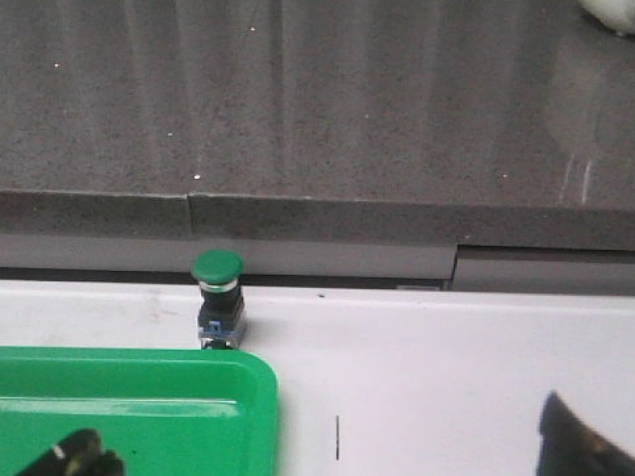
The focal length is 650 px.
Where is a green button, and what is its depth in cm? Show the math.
Position in the image: (217, 266)
Edge pixels: (192, 267), (241, 267)
Size in pixels = 241 - 192 = 49 px
Real size ≈ 3.6 cm
Distance from the camera = focal length · real size / size in pixels = 650 · 3.6 / 49 = 47.8 cm
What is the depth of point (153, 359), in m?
0.463
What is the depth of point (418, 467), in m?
0.434
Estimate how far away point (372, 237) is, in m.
0.541
